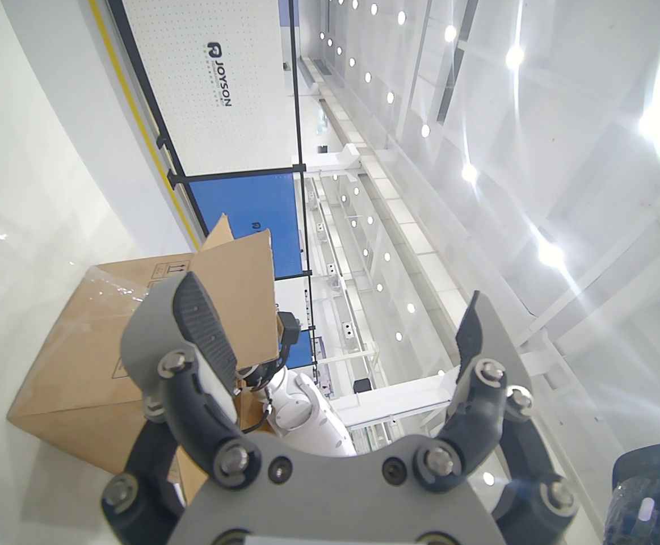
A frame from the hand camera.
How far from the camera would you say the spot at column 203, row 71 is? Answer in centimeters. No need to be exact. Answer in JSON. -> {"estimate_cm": 182}
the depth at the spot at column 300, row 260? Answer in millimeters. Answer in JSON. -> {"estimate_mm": 3537}
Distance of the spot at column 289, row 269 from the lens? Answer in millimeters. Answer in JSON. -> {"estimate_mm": 3603}
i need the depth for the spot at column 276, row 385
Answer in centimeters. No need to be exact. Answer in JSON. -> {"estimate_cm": 49}
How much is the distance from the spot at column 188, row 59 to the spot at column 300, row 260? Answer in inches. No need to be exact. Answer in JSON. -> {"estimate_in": 88}
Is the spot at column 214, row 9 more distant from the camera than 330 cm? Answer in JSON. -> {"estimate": false}
